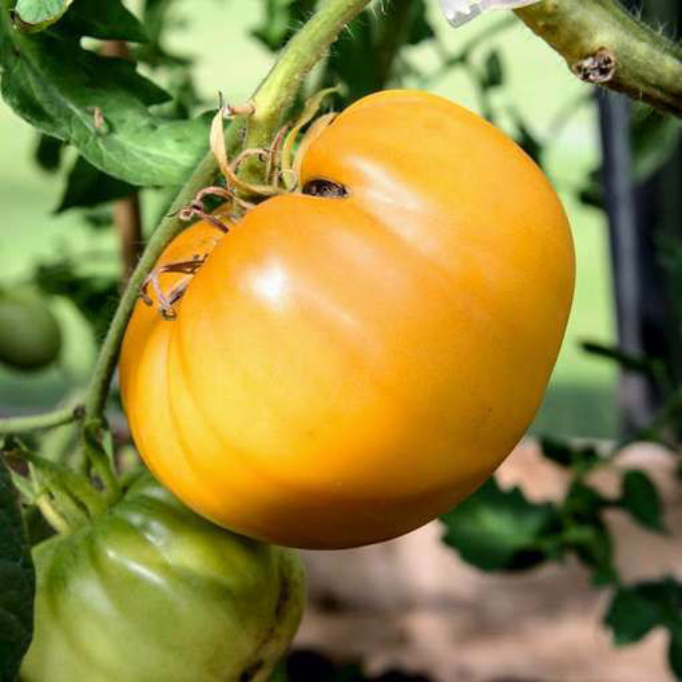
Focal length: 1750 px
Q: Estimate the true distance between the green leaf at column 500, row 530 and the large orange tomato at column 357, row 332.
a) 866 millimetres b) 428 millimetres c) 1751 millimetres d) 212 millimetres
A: b) 428 millimetres
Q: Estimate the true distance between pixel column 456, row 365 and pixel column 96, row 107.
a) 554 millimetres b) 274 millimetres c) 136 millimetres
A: c) 136 millimetres
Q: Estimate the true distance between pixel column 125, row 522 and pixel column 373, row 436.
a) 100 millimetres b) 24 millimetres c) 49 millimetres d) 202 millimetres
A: a) 100 millimetres
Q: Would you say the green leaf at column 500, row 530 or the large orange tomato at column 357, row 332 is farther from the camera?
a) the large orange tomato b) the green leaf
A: b) the green leaf
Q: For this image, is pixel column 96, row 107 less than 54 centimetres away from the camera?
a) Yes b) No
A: a) Yes
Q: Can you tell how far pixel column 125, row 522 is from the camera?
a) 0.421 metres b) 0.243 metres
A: a) 0.421 metres
